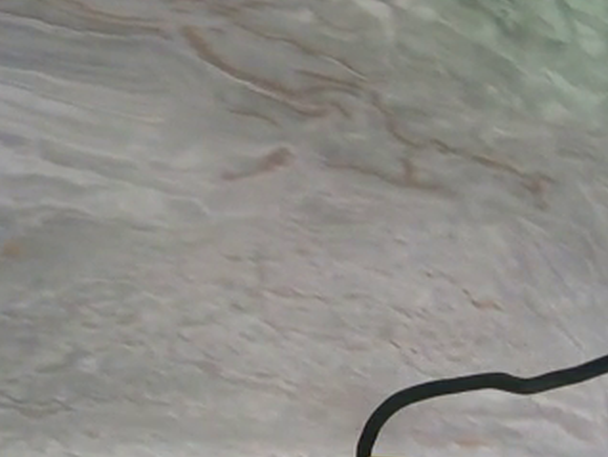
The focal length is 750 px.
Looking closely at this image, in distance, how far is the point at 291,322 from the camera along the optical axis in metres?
0.23

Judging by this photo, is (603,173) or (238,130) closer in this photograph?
(238,130)

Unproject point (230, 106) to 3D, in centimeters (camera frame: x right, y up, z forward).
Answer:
(-2.3, 3.9, 24.1)

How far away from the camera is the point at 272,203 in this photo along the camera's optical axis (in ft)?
0.79

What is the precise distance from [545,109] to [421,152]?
58 millimetres

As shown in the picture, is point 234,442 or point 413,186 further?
point 413,186

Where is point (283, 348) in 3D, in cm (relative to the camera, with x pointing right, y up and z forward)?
(-0.6, -3.7, 23.2)

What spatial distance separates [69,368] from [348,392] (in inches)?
3.29

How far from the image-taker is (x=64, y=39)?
0.23m

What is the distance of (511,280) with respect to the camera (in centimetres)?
26.2

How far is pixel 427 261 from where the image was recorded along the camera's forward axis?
9.95 inches

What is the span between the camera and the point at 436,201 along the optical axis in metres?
0.26

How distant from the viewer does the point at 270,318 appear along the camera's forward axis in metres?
0.23

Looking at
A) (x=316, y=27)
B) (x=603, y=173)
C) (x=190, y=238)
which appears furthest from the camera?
(x=603, y=173)

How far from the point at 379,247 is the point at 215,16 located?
0.09 metres

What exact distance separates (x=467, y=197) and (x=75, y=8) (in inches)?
5.60

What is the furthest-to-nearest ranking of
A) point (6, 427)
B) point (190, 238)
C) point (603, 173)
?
point (603, 173) > point (190, 238) > point (6, 427)

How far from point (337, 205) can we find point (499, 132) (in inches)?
2.79

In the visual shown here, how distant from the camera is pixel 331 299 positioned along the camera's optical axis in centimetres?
24.0

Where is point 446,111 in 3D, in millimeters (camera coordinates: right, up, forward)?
(51, 42, 266)

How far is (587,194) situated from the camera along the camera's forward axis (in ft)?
0.91

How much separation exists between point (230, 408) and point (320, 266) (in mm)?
52

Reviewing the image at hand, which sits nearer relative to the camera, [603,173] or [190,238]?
[190,238]
